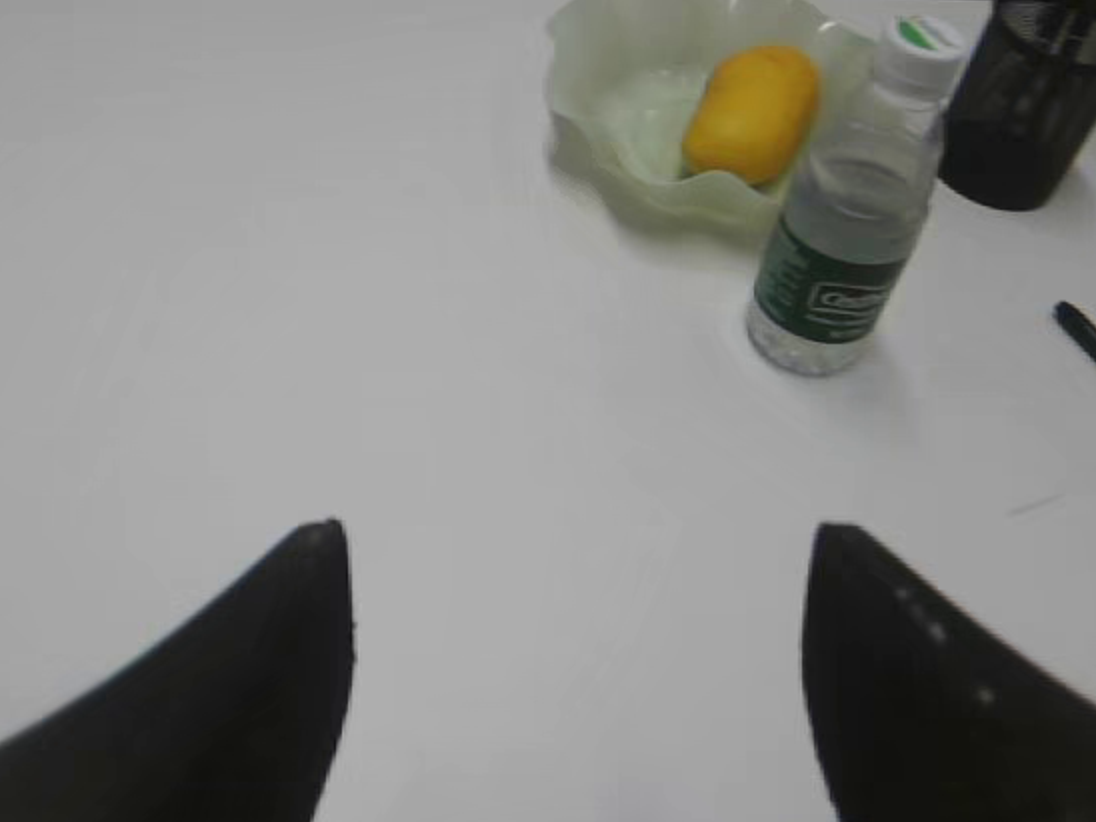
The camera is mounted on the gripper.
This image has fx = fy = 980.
i need the depth for the bottle
Answer in a sentence.

Measured from the camera, the bottle is 41.1 centimeters away.

How long is the bottle from one end to the other? Answer in a sentence.

In the real world, the longest dimension of the bottle is about 17.0 centimeters.

open gripper how much for the bottle? Answer in a sentence.

The physical width of the bottle comes out to 5.8 centimeters.

Is the desk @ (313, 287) or is the plate the farther one from the camera? Answer in a sentence.

Of the pair the desk and the plate, the one farther out is the plate.

